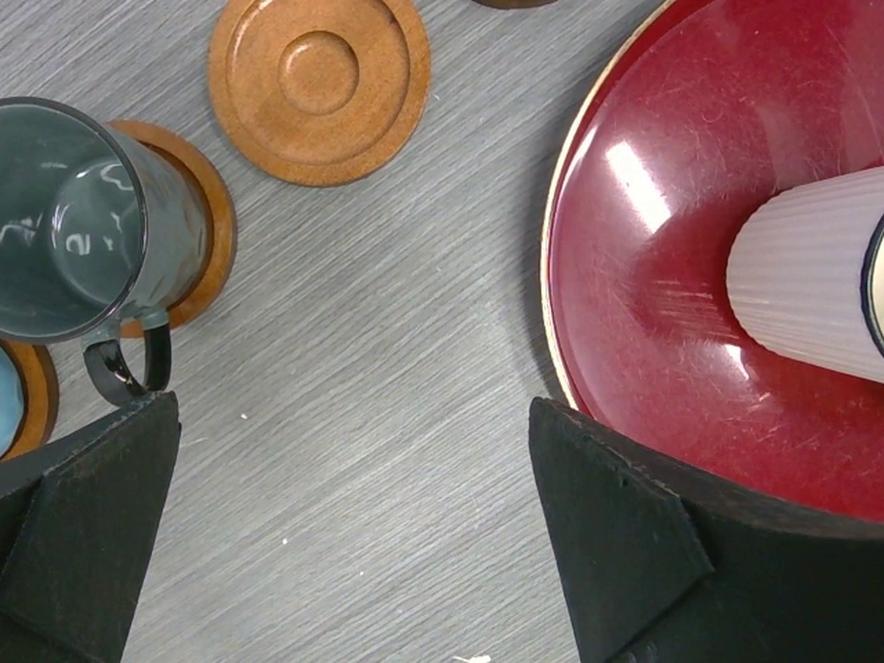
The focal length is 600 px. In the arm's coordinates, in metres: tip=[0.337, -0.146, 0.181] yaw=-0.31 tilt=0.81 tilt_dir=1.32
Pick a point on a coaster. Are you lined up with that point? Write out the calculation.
Coaster: at (319, 62)
Going straight down, the gripper lands at: (375, 350)
Error right in the picture ~ -0.027 m
Error up in the picture ~ 0.143 m
Picture right, in the arm's axes = (cos(yaw), sin(yaw)) = (cos(-0.31), sin(-0.31)) = (0.952, -0.305)
Picture up, in the arm's axes = (-sin(yaw), cos(yaw)) = (0.305, 0.952)
Move = error right * picture right + error up * picture up = -0.027 * (0.952, -0.305) + 0.143 * (0.305, 0.952) = (0.018, 0.144) m
Goal = tip + move = (0.337, -0.146) + (0.018, 0.144) = (0.355, -0.002) m
Distance to move = sqrt(0.018**2 + 0.144**2) = 0.145 m
Lined up (within 0.02 m)? 0.145 >= 0.02, so no
